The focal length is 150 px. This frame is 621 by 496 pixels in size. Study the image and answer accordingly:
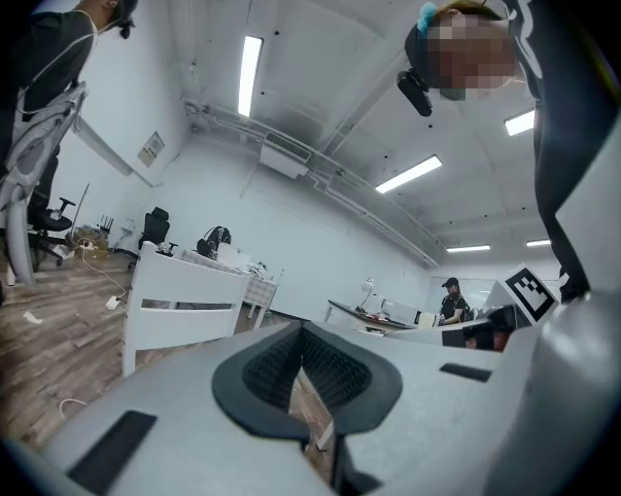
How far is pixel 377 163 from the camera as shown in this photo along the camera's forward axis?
2.99m

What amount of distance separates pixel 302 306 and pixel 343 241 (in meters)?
1.83

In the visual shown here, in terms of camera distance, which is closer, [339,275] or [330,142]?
[330,142]

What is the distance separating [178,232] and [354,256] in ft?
13.11

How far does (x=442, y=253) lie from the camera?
4.88m

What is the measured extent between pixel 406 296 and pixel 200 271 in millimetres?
5814

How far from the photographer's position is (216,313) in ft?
1.35

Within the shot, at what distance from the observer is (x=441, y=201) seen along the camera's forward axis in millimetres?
3270

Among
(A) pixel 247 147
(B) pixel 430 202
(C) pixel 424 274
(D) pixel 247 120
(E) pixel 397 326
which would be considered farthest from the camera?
(C) pixel 424 274

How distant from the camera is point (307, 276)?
11.109ft

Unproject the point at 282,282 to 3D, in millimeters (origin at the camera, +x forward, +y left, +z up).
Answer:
(3174, 582, -728)

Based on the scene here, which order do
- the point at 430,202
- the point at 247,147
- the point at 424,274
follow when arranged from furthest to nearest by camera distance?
1. the point at 424,274
2. the point at 430,202
3. the point at 247,147

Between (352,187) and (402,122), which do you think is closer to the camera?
(402,122)

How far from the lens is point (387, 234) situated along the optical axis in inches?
159.96

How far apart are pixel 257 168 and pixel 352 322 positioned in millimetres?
4275

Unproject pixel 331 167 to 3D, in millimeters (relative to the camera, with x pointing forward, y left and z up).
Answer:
(3145, -458, 1757)

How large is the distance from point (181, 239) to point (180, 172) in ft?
4.66

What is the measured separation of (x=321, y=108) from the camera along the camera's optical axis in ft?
6.71

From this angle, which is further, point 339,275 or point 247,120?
point 339,275

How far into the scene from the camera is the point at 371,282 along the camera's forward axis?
1.58 meters

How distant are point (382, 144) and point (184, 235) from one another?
13.675 feet

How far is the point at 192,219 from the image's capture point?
2.53 meters

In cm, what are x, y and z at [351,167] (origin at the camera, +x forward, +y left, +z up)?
(334.5, -97.2, 188.7)
